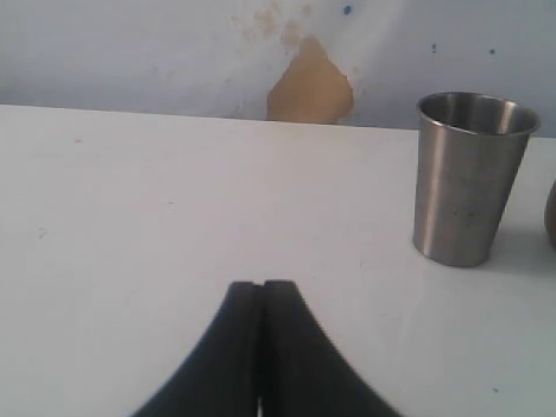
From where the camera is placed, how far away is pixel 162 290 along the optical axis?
0.443 m

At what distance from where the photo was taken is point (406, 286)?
464mm

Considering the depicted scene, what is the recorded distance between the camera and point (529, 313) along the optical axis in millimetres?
446

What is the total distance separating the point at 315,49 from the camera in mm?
758

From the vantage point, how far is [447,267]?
0.489m

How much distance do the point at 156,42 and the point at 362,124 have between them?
304 millimetres

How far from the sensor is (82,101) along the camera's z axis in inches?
32.27

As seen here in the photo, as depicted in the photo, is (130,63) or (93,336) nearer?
(93,336)

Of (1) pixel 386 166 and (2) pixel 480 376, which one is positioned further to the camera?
(1) pixel 386 166

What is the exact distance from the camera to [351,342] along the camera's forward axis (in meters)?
0.405

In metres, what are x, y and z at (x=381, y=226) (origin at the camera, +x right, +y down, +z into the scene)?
(0.095, 0.016, 0.543)

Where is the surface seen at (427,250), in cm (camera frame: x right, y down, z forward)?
(12.4, 3.4, 49.9)

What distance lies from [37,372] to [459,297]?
11.82 inches

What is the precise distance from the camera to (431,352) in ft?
1.323

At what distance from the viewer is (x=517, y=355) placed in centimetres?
40.4

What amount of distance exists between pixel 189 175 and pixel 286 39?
25.5cm

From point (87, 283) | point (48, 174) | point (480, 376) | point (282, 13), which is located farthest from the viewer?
point (282, 13)

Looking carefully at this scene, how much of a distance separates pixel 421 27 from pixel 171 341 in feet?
1.728

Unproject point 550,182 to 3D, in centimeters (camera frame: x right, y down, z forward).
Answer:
(29.1, -2.9, 64.4)

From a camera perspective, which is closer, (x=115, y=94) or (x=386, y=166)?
(x=386, y=166)

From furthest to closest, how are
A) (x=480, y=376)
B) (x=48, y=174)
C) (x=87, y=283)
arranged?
(x=48, y=174) > (x=87, y=283) > (x=480, y=376)

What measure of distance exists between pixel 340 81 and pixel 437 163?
0.358 m

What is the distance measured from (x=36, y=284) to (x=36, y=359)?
0.081m
